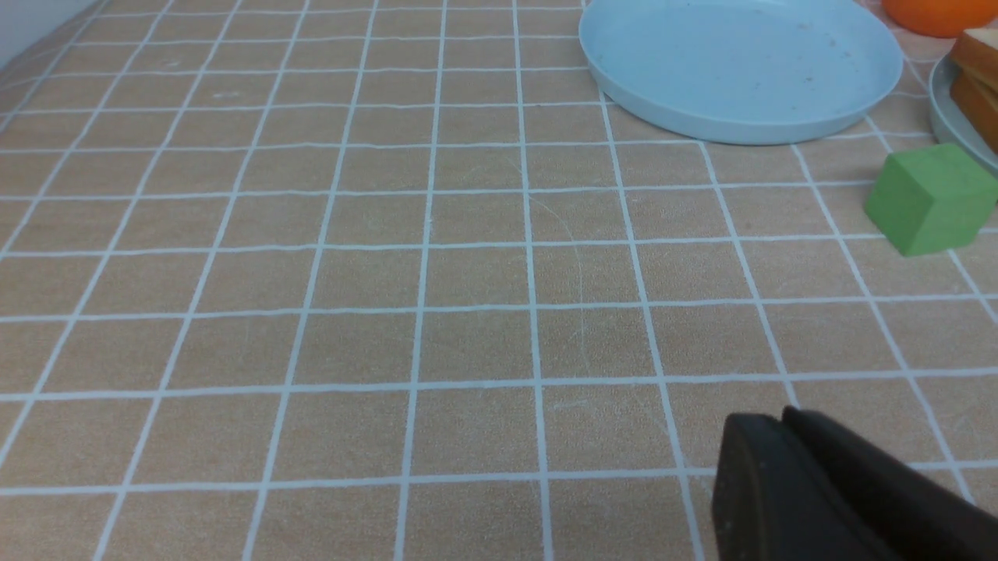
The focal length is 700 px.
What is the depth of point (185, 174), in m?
0.37
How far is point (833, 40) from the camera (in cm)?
44.5
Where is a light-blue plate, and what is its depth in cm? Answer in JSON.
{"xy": [741, 71], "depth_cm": 44.1}
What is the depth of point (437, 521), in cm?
22.9
